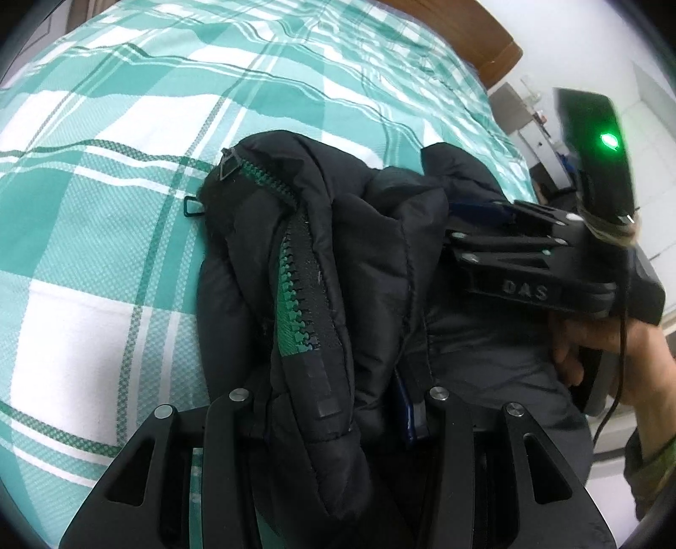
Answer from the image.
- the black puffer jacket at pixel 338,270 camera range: 92 mm.
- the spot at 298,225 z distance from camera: 90 mm.
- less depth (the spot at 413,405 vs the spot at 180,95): The spot at 413,405.
